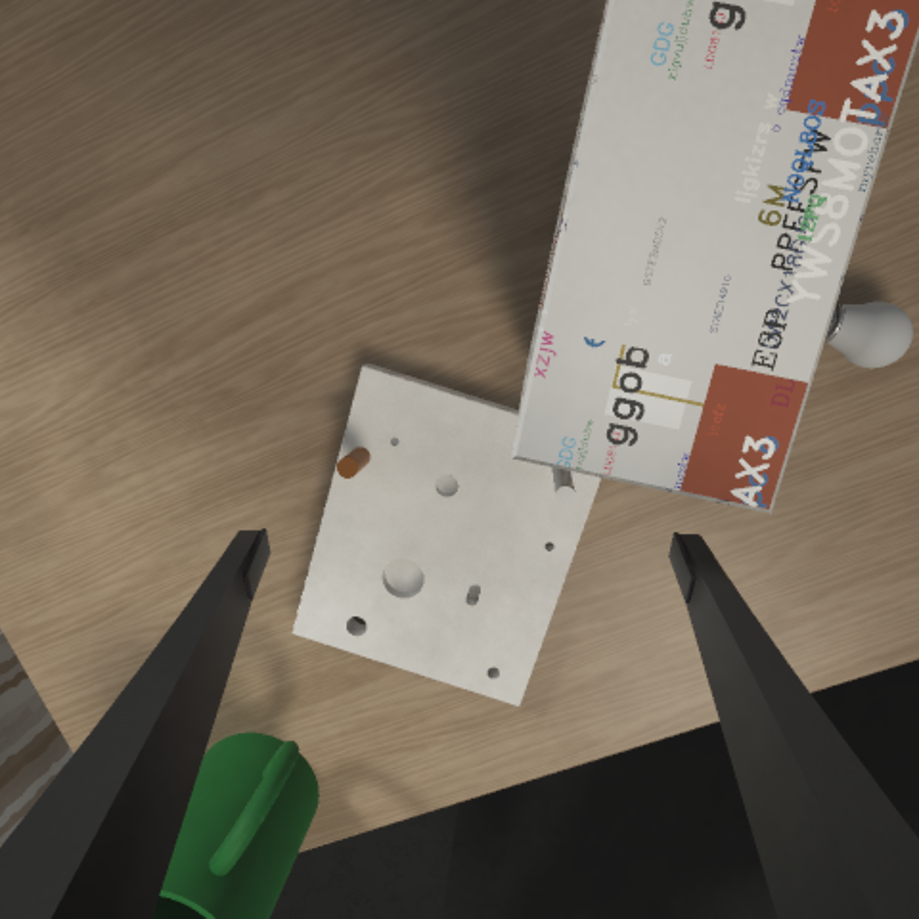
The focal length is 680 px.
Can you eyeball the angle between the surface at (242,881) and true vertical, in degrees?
0

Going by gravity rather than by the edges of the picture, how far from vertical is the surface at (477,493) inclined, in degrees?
90

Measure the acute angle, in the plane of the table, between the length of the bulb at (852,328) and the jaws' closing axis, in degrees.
15

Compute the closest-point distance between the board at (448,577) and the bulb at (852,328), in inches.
4

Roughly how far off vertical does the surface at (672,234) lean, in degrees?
90

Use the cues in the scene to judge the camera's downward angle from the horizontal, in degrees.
76

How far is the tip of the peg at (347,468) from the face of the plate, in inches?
1

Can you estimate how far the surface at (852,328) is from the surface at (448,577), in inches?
9

